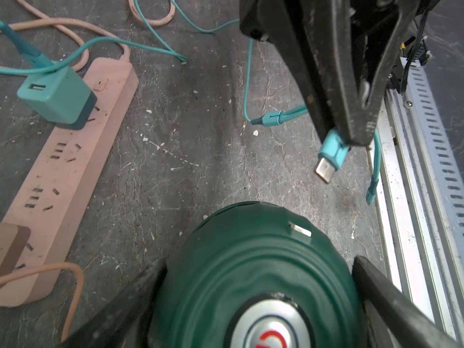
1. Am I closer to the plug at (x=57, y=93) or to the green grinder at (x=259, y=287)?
the green grinder
